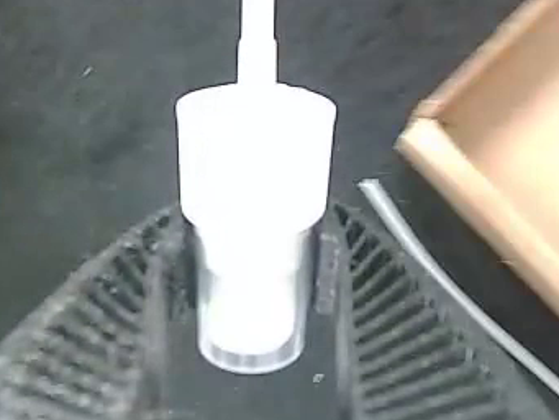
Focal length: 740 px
From where the camera stands, is the spot at pixel column 512, row 99 or the spot at pixel column 202, row 217 closer?
A: the spot at pixel column 202, row 217
B: the spot at pixel column 512, row 99
A
From where the camera stands, is the spot at pixel column 368, row 361 or the spot at pixel column 99, row 153 closer?
A: the spot at pixel column 99, row 153
B: the spot at pixel column 368, row 361
B
how far away is the spot at pixel column 336, row 133 from the camera in this shot
A: 37 centimeters
B: 24 centimeters
C: 15 centimeters
D: 59 centimeters
B
